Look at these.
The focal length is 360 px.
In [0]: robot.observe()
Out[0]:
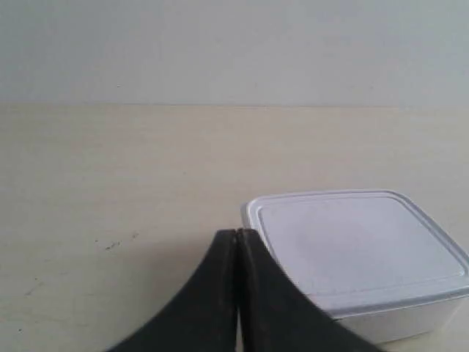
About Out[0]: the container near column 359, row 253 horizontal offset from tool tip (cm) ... right 10.3
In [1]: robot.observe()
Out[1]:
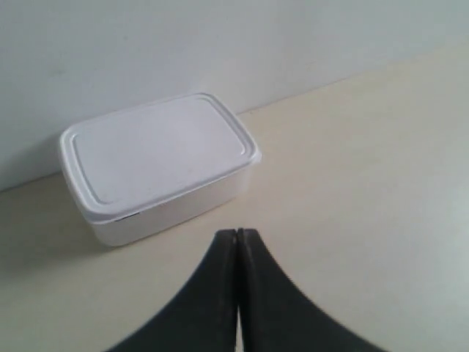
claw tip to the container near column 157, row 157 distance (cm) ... 25.9
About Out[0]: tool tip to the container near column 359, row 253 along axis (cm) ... 15.3
